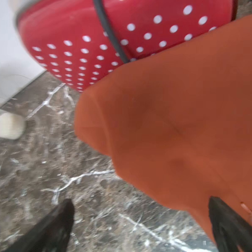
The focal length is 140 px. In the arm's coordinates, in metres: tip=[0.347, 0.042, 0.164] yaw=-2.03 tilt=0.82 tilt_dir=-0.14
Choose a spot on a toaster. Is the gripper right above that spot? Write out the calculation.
Toaster: pixel (71, 54)
Going straight down, the gripper lands at: (172, 187)
Error right in the picture ≈ -0.088 m
Error up in the picture ≈ 0.142 m
Picture right, in the arm's axes = (cos(yaw), sin(yaw)) = (cos(-2.03), sin(-2.03)) = (-0.443, -0.896)
Picture up, in the arm's axes = (-sin(yaw), cos(yaw)) = (0.896, -0.443)
Move = error right × picture right + error up × picture up = -0.088 × (-0.443, -0.896) + 0.142 × (0.896, -0.443) = (0.166, 0.016) m
Goal = tip + move = (0.347, 0.042) + (0.166, 0.016) = (0.513, 0.058) m
Distance to move = √(0.166² + 0.016²) = 0.167 m
Lined up (within 0.02 m)? 0.167 ≥ 0.02, so no
